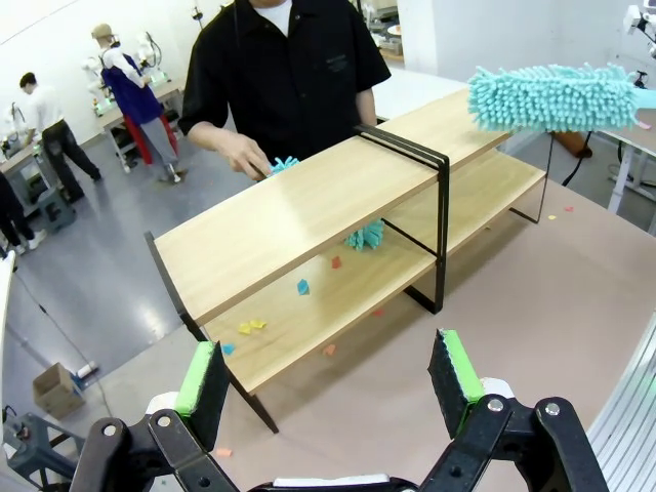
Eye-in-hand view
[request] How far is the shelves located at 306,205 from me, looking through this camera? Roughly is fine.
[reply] ~52 cm
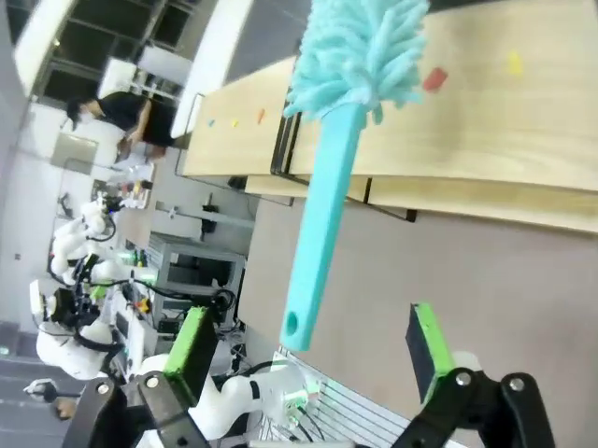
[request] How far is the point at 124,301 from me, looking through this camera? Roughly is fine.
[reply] ~252 cm
